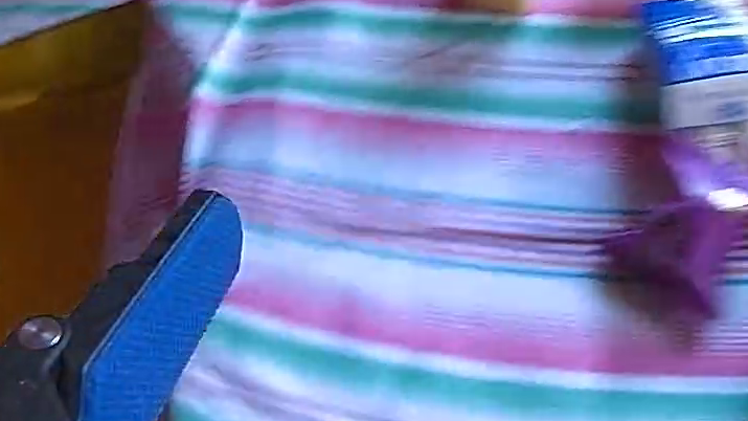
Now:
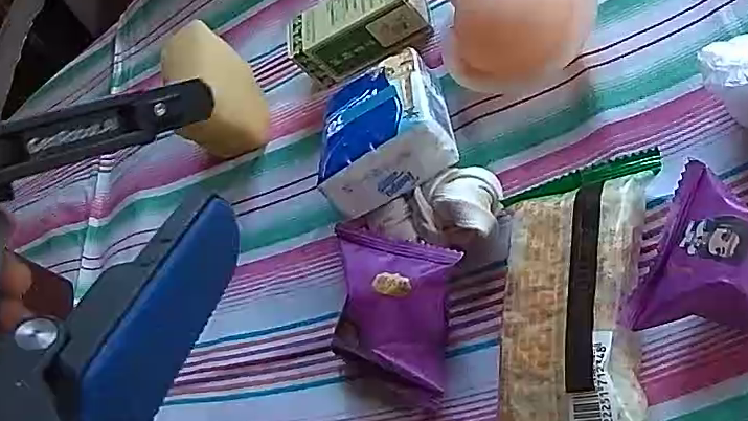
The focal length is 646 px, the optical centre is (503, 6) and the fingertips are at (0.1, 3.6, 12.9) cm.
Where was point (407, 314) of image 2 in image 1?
[721, 236]
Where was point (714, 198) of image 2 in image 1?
out of view
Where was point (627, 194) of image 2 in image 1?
out of view
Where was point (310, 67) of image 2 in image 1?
out of view
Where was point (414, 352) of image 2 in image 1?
[705, 272]
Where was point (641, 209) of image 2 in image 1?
out of view
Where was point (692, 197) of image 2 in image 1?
out of view
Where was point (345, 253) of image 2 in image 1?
[680, 161]
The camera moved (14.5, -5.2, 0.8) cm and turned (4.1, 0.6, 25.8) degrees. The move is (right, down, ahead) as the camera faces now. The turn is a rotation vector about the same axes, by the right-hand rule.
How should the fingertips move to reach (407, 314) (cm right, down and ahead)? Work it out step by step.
Same point in image 1: (721, 236)
Lens distortion: too large to triangulate
Estimated depth ≈ 20.4 cm
Right of the camera ≈ -3.3 cm
Down from the camera ≈ 10.6 cm
Offset = (right, down, depth) − fingertips = (-3.3, 10.6, 20.4) − (0.1, 3.6, 12.9) = (-3.4, 7.0, 7.5) cm
Between the fingers? no
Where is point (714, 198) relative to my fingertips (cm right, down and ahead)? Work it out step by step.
Same point in image 1: out of view, so can't triangulate
Estimated depth ≈ 18.2 cm
Right of the camera ≈ 6.4 cm
Down from the camera ≈ 5.8 cm
Offset = (right, down, depth) − fingertips = (6.4, 5.8, 18.2) − (0.1, 3.6, 12.9) = (6.3, 2.2, 5.3) cm
Between the fingers? no
